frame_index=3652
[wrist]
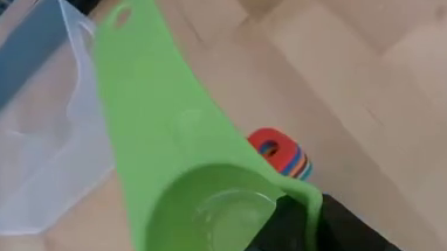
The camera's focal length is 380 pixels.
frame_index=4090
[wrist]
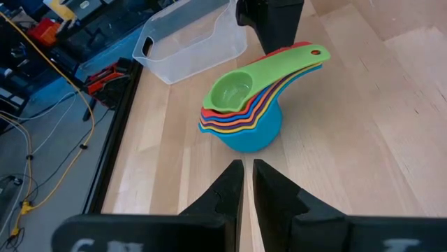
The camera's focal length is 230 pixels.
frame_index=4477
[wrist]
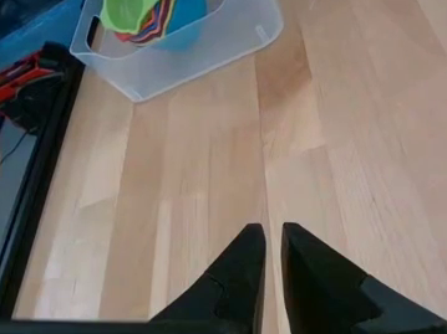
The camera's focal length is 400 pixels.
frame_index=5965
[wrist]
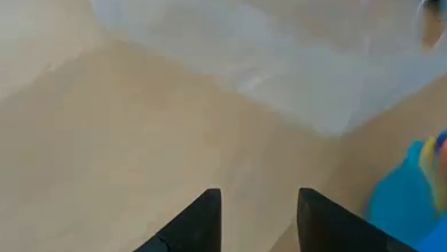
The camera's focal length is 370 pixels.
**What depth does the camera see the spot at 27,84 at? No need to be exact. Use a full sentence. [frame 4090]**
The spot at 27,84 appears at a camera distance of 396 centimeters.

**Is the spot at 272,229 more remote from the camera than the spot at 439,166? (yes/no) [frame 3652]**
No.

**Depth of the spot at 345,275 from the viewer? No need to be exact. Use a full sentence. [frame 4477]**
The estimated depth of the spot at 345,275 from the camera is 7 centimeters.

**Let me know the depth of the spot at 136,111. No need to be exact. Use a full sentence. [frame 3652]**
By my estimate, the spot at 136,111 is 14 centimeters from the camera.

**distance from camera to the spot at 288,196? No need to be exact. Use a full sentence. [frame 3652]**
The camera is separated from the spot at 288,196 by 10 centimeters.

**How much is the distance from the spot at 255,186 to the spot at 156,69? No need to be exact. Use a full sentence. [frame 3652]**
The estimated distance from the spot at 156,69 to the spot at 255,186 is 6 centimeters.

